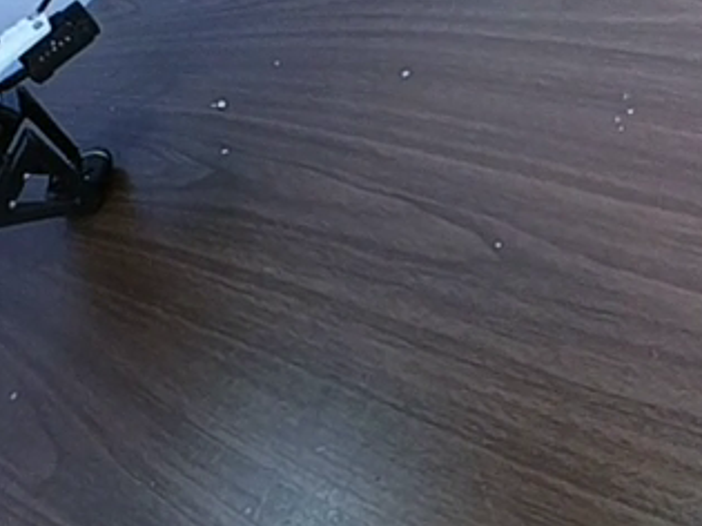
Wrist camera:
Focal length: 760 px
From the lens, point (489, 139) is about 38.3 cm away.
Of point (388, 34) and point (203, 462), the more remote from the camera is point (388, 34).
Point (105, 7) sits 75.1 cm from the camera.
